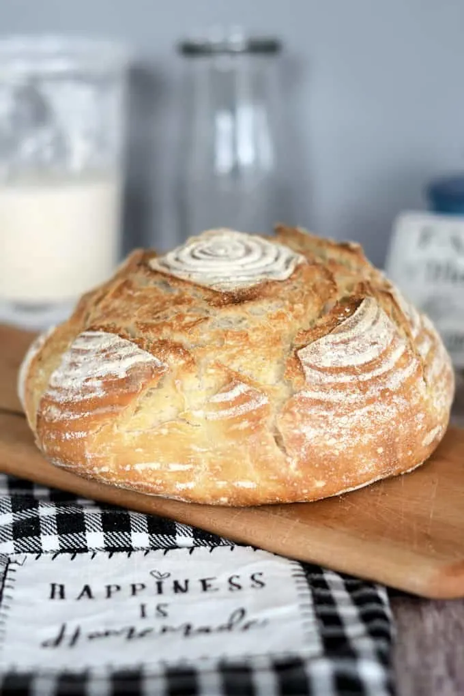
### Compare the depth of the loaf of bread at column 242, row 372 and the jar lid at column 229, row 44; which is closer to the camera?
The loaf of bread.

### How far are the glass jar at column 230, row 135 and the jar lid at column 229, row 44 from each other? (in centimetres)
6.8 centimeters.

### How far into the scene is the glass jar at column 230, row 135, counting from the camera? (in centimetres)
101.9 centimeters.

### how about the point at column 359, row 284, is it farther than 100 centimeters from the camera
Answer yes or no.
No.

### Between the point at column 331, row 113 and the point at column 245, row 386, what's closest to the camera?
The point at column 245, row 386.

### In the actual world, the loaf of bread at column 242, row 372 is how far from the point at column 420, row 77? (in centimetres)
40.6 centimeters.

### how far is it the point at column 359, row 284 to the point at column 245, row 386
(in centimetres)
9.9 centimeters.

